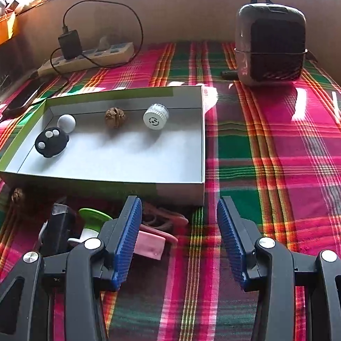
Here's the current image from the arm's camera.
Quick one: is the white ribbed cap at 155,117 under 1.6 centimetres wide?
No.
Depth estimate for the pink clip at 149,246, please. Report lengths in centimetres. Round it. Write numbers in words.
Fourteen centimetres.
